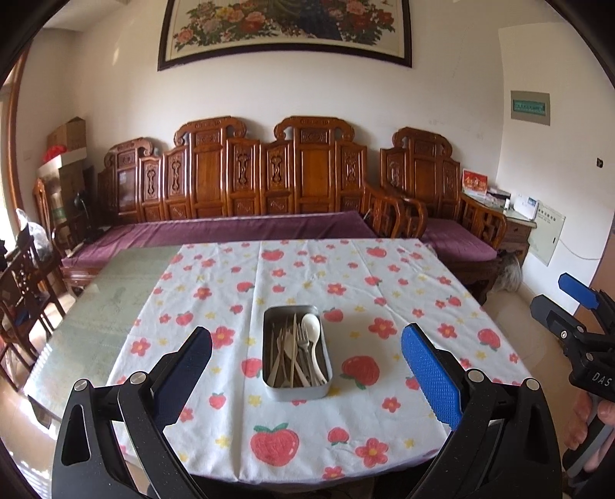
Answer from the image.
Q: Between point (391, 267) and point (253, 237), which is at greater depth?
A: point (253, 237)
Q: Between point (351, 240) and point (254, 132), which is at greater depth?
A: point (254, 132)
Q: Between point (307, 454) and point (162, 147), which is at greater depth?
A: point (162, 147)
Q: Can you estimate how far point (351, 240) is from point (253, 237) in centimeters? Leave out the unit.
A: 53
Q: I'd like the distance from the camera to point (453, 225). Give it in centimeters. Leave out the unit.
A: 145
